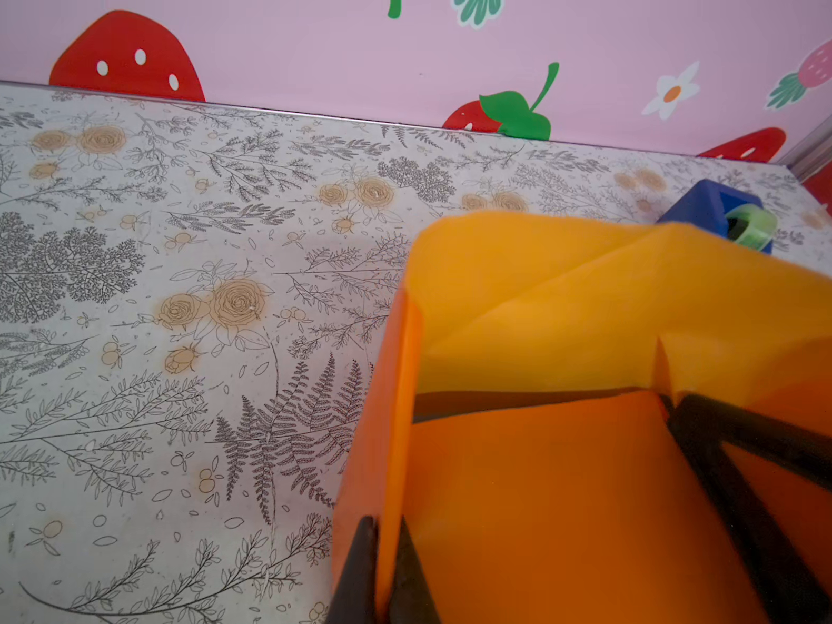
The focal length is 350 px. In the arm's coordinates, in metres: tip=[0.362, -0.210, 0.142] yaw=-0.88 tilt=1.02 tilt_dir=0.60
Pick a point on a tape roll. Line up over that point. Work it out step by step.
Tape roll: pixel (750, 220)
Spot straight below the gripper: (344, 550)
Offset right in the picture ≈ 0.329 m
Offset up in the picture ≈ 0.226 m
Picture right, in the arm's axes = (cos(yaw), sin(yaw)) = (cos(-0.88), sin(-0.88)) = (0.637, -0.771)
Picture up, in the arm's axes = (-sin(yaw), cos(yaw)) = (0.771, 0.637)
Move = offset right × picture right + offset up × picture up = 0.329 × (0.637, -0.771) + 0.226 × (0.771, 0.637) = (0.384, -0.110) m
Goal = tip + move = (0.362, -0.210) + (0.384, -0.110) = (0.746, -0.320) m
Distance to move = √(0.384² + (-0.110)²) = 0.399 m
Lined up to begin with (within 0.02 m)? 0.399 ≥ 0.02, so no
